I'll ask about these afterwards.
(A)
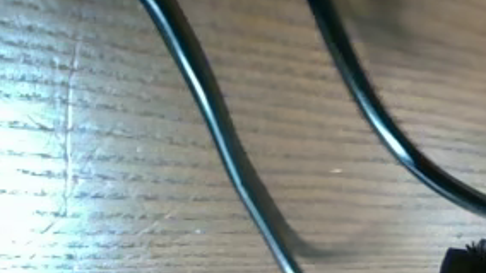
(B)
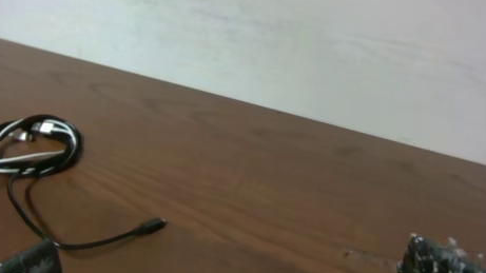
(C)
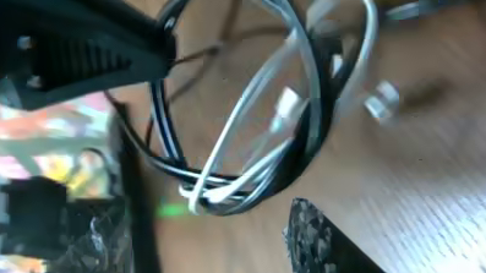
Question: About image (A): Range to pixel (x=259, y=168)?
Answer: 125 millimetres

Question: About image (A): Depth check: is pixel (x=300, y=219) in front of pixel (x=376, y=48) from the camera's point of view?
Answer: no

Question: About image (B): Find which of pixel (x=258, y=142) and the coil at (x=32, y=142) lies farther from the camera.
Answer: pixel (x=258, y=142)

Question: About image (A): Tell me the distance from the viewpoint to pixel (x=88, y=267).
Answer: 120 millimetres

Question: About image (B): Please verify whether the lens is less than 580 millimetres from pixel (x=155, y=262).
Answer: yes

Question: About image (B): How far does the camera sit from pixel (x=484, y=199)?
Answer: 482 millimetres

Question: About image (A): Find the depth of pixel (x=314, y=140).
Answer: 128 millimetres

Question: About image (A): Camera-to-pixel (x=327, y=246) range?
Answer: 153 millimetres

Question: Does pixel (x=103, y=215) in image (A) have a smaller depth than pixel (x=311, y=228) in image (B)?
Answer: yes

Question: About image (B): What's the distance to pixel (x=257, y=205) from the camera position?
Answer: 393 millimetres

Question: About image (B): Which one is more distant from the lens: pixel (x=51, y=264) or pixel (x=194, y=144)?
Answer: pixel (x=194, y=144)

